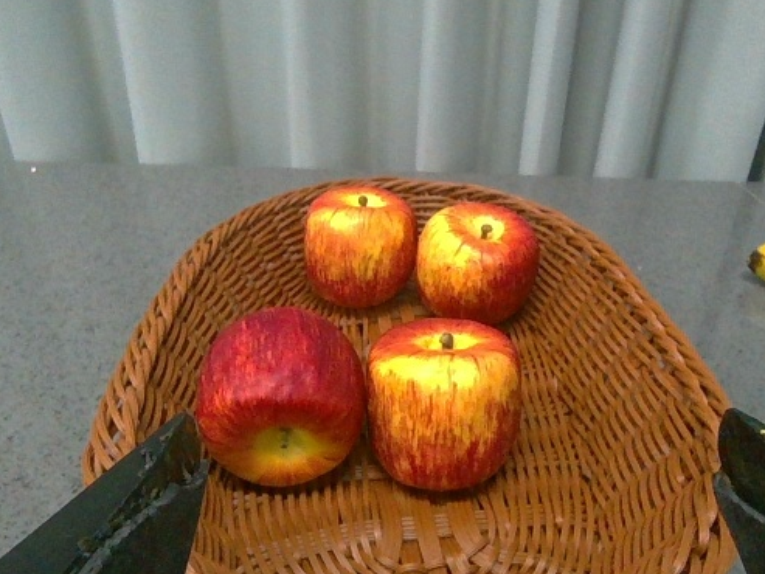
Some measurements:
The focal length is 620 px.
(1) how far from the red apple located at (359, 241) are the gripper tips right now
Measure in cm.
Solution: I'd put it at 26.0 centimeters.
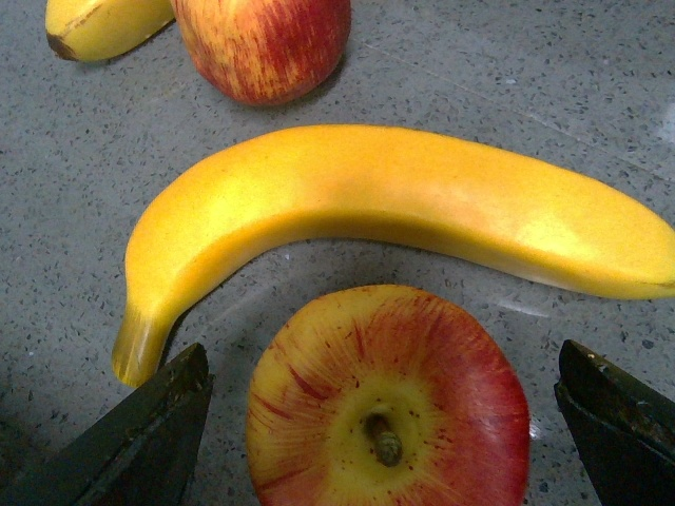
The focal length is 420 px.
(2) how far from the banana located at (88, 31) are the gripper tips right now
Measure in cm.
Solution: I'd put it at 20.4 centimeters.
